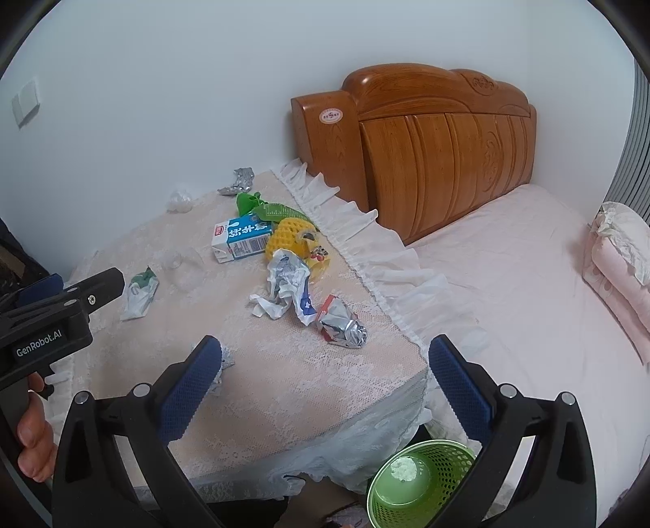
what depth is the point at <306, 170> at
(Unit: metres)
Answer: 0.586 m
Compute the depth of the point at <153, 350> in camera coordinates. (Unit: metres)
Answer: 0.293 m
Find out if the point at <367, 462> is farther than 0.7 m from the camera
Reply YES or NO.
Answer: NO
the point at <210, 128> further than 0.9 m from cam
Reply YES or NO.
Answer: NO
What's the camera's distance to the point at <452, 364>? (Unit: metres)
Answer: 0.083 m
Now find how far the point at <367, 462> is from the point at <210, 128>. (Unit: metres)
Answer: 0.853 m
